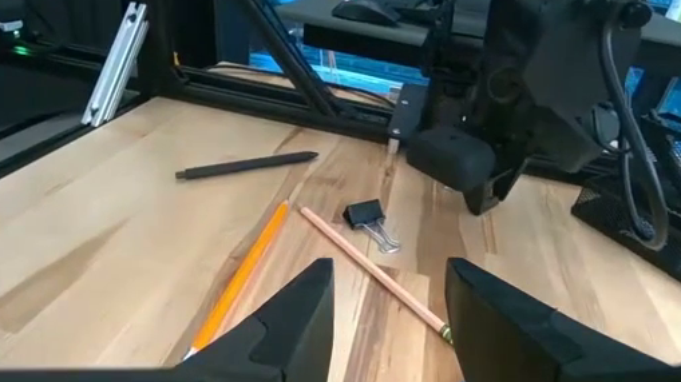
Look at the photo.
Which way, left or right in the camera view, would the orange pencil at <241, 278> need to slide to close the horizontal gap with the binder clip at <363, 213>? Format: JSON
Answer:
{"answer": "right"}
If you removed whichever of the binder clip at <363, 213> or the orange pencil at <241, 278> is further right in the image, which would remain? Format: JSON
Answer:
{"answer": "the orange pencil"}
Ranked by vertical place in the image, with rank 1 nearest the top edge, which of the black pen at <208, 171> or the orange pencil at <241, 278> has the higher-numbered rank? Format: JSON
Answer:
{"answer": "the orange pencil"}
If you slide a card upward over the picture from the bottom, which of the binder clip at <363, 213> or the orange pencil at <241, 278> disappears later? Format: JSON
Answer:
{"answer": "the binder clip"}
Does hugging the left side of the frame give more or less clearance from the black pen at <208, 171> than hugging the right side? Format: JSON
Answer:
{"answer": "less"}
